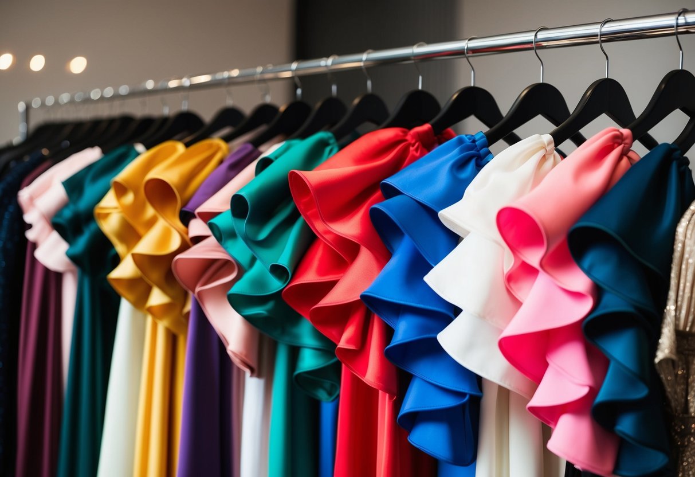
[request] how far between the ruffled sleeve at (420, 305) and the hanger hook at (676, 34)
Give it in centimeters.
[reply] 47.5
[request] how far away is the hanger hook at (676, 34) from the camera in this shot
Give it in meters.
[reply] 1.304
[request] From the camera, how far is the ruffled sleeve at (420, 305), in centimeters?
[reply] 126.8
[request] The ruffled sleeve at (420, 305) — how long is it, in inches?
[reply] 15.3
